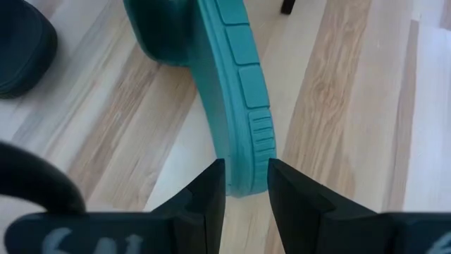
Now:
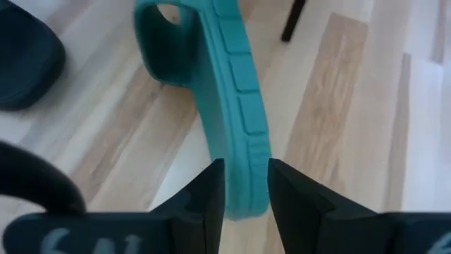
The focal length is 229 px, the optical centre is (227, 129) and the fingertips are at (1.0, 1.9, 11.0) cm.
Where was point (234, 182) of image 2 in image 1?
[236, 157]
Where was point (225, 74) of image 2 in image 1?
[222, 48]
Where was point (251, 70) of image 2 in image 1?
[250, 41]
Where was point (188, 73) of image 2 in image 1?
[184, 51]
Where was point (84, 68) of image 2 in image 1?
[78, 50]
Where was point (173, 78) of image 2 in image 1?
[169, 58]
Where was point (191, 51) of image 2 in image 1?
[186, 26]
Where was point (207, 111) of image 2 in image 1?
[206, 89]
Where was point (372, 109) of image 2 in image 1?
[377, 81]
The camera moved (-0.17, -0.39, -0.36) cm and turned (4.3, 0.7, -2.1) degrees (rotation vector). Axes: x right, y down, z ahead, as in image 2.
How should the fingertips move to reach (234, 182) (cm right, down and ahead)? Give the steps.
In image 1: (236, 157)
Lens distortion: small
Corrected for the turn = (236, 157) rotated by (-4.3, -0.7, 2.1) degrees = (232, 175)
Parallax in y = 175 - 182 = -7 px, too small to triangulate
Estimated depth ~ 12.6 cm
Right of the camera = (x - centre x) * depth / focal length = (234 - 227) * 12.6 / 229 = 0.4 cm
Down from the camera = (y - centre y) * depth / focal length = (182 - 129) * 12.6 / 229 = 2.9 cm
Offset = (right, down, depth) - fingertips = (0.4, 2.9, 12.6) - (1.0, 1.9, 11.0) = (-0.6, 1.0, 1.6) cm
Is that point where the fingertips would close? maybe
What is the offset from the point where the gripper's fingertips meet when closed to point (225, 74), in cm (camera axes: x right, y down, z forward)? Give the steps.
In image 1: (222, 48)
Lens distortion: small
Corrected for the turn = (222, 48) rotated by (-4.3, -0.7, 2.1) degrees = (222, 67)
Parallax in y = 67 - 74 = -7 px, too small to triangulate
Estimated depth ~ 13.3 cm
Right of the camera = (x - centre x) * depth / focal length = (225 - 227) * 13.3 / 229 = -0.1 cm
Down from the camera = (y - centre y) * depth / focal length = (74 - 129) * 13.3 / 229 = -3.2 cm
Offset = (right, down, depth) - fingertips = (-0.1, -3.2, 13.3) - (1.0, 1.9, 11.0) = (-1.1, -5.1, 2.3) cm
Is that point where the fingertips would close? no
